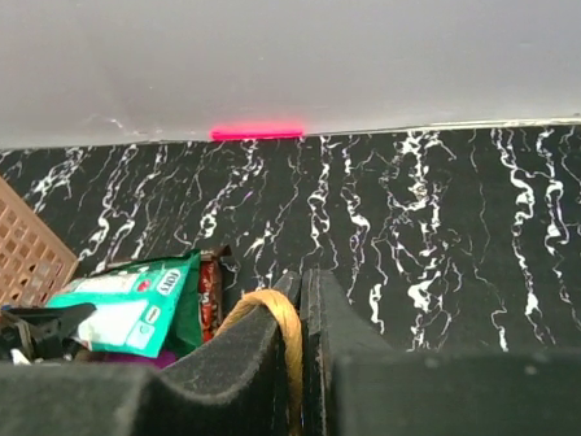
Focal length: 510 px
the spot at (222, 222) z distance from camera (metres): 0.736
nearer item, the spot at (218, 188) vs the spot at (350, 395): spot at (350, 395)
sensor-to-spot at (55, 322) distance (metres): 0.439
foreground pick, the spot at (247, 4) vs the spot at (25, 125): spot at (247, 4)
